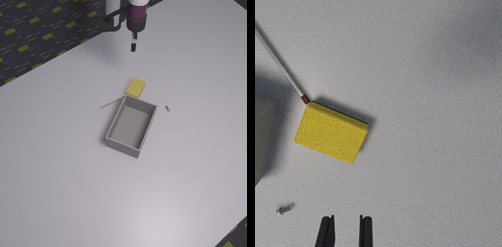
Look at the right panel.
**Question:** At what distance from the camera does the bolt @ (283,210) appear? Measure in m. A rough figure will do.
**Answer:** Around 0.38 m

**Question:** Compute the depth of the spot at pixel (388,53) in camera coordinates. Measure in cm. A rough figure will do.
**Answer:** Around 31 cm

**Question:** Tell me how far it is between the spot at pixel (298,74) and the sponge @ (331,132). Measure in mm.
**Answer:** Around 94 mm

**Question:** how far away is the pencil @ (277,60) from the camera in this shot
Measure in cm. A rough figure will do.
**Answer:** Around 30 cm

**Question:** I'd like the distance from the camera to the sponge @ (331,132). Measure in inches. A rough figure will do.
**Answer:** Around 12 in

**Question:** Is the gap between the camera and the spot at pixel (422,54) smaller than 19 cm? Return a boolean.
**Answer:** False

